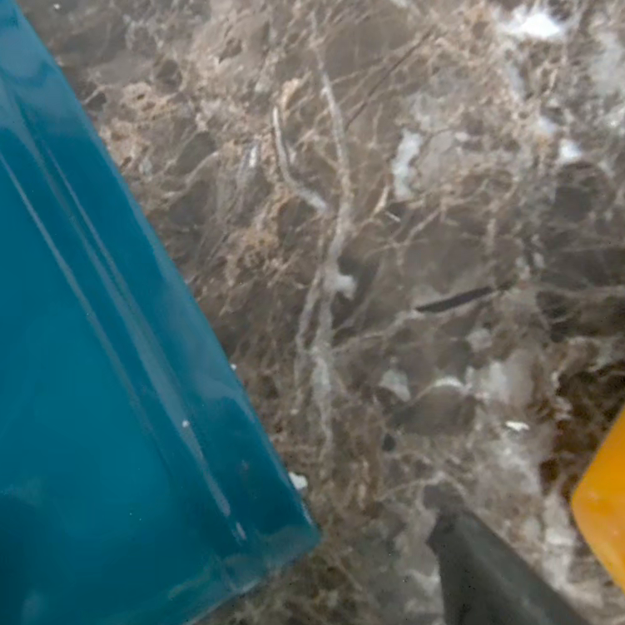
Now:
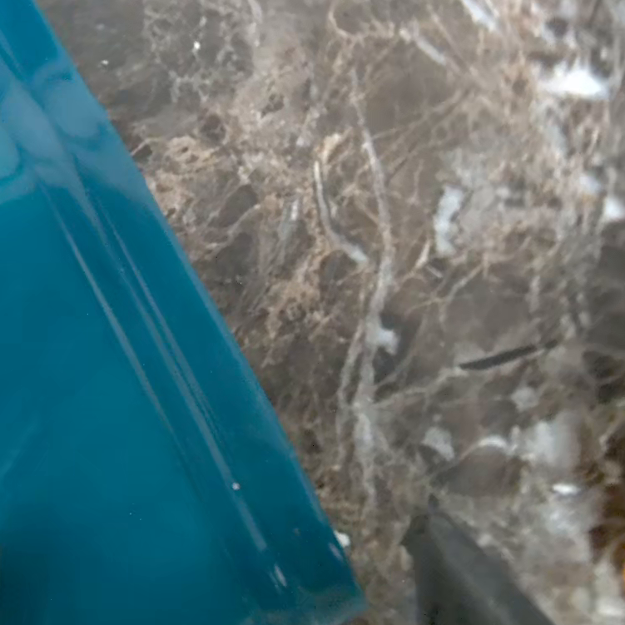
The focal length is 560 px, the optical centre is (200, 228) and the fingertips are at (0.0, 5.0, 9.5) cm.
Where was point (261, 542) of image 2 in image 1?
[215, 482]
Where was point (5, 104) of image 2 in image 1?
out of view
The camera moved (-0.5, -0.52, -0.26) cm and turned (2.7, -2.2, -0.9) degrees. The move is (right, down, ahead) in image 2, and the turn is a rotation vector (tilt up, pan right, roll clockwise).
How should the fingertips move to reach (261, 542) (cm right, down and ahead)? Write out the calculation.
Same point in image 1: (215, 482)
Lens distortion: small
With the camera's turn undone = (215, 482) rotated by (-2.7, 2.2, 0.9) degrees = (233, 515)
Parallax in x = 233 - 261 = -28 px
Pixels from centre = 233 - 200 = 33 px
Depth = (focal length * move right - pixels from centre * move ahead) / parallax = (560 * (-0.5) - 33 * (-0.26)) / (-28) = (-280 - (-8.58)) / (-28) = -271.42 / (-28) = 9.7 cm
Right of the camera ≈ 1.1 cm
Down from the camera ≈ 5.1 cm
Offset = (right, down, depth) - fingertips = (1.1, 5.1, 9.7) - (0.0, 5.0, 9.5) = (1.1, 0.1, 0.2) cm
Would the fingertips close on that exact spot? yes
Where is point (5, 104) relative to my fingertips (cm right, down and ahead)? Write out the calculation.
Same point in image 1: out of view, so can't triangulate
Depth by eye ≈ 11.0 cm
Right of the camera = (x - centre x) * depth / focal length = (5 - 200) * 11.0 / 560 = -3.8 cm
Down from the camera = (y - centre y) * depth / focal length = (104 - 228) * 11.0 / 560 = -2.4 cm
Offset = (right, down, depth) - fingertips = (-3.8, -2.4, 11.0) - (0.0, 5.0, 9.5) = (-3.8, -7.4, 1.5) cm
Would the fingertips close on that exact spot? no
